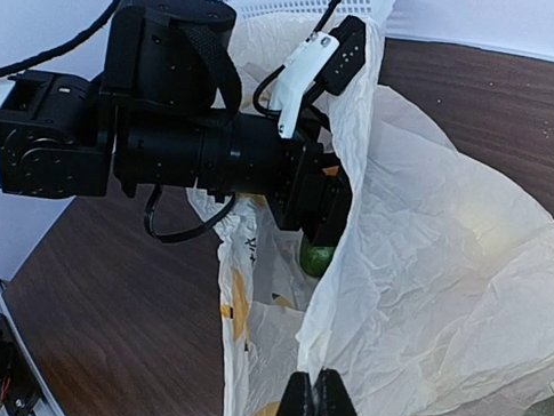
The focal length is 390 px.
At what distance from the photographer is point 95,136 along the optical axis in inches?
8.53

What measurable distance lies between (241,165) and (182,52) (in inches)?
3.28

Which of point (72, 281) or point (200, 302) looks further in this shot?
point (72, 281)

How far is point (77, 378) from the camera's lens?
39.6cm

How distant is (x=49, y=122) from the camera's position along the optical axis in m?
0.191

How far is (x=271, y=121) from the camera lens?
0.849 ft

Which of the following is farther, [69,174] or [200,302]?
[200,302]

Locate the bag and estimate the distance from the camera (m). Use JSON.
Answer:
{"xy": [457, 274], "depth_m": 0.279}

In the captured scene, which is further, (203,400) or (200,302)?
(200,302)

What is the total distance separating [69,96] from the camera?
215mm

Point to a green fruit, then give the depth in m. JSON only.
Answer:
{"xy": [318, 258], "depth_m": 0.323}

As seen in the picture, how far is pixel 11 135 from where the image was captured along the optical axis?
18.3cm

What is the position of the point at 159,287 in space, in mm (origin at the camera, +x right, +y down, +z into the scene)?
(-137, 93, 433)

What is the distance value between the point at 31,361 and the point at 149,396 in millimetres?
228

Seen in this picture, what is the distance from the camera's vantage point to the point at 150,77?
19.8 centimetres

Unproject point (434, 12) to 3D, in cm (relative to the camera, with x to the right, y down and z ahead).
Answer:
(23.6, -29.7, 50.1)

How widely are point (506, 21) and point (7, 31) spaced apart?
2.554 ft

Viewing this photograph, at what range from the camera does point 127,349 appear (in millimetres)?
397

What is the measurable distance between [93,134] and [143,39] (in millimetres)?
67
